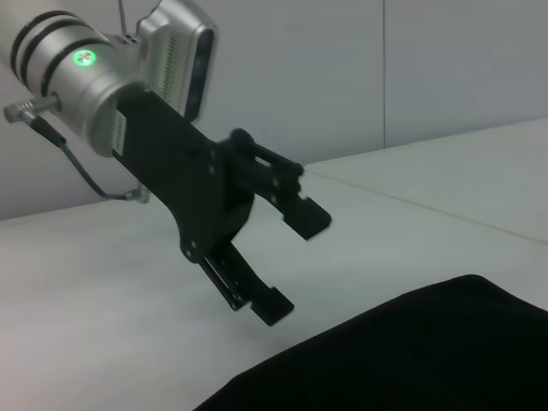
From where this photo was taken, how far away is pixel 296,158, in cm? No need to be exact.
Depth: 98 cm.
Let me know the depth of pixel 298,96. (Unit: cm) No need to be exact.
95 cm or so.
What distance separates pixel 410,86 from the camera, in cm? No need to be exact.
Roughly 102 cm.
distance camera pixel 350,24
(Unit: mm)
It's 951 mm away.
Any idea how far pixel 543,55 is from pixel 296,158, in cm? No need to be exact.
Looks like 49 cm.
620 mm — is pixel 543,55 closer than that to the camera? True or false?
False.
